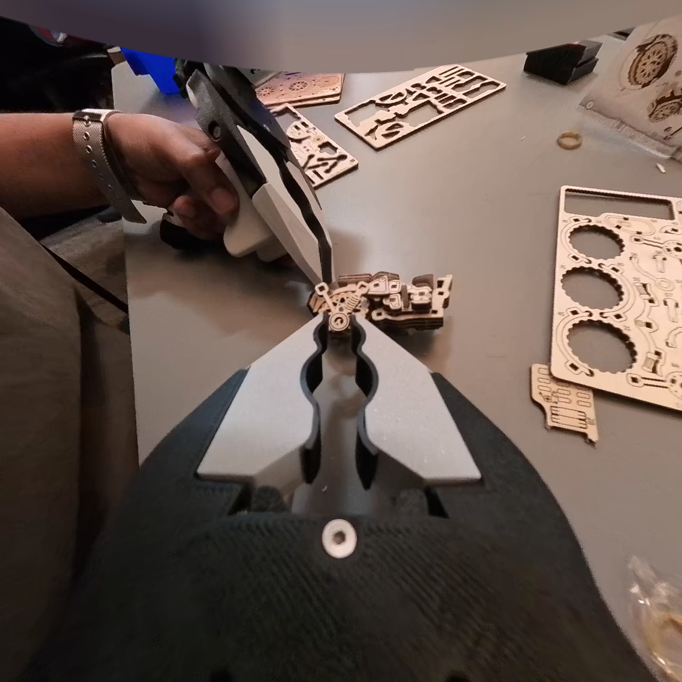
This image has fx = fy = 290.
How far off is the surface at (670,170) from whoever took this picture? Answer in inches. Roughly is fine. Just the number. 9
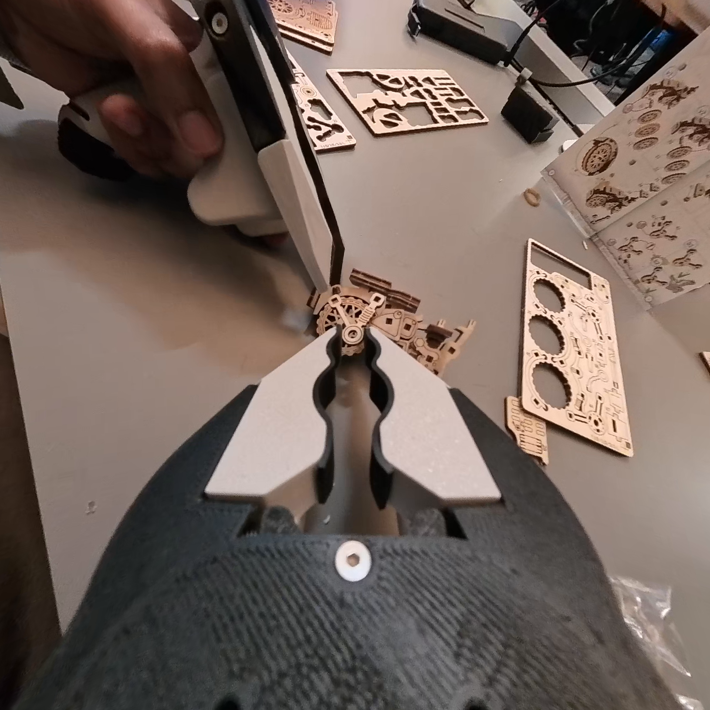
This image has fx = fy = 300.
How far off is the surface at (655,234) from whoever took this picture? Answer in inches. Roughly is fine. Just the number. 11
